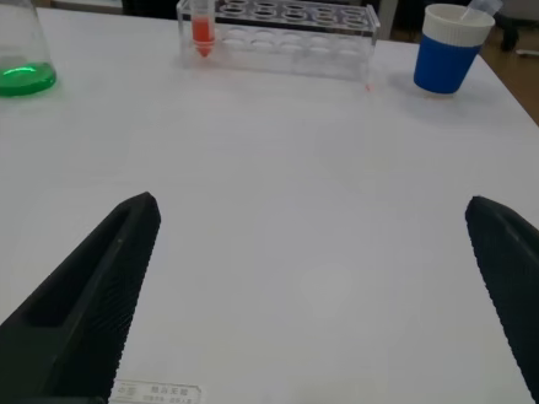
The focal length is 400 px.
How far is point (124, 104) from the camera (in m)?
0.427
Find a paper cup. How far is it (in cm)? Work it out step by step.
Position in the image: (453, 37)
Opposite edges: (420, 44), (475, 54)
Apparent size = √((475 - 420)² + (54 - 44)²) = 56 px
Actual size ≈ 6.2 cm
Distance = focal length × actual size / apparent size = 400 × 6.2 / 56 = 44.3 cm
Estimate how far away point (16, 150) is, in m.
0.358
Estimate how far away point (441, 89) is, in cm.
49.4
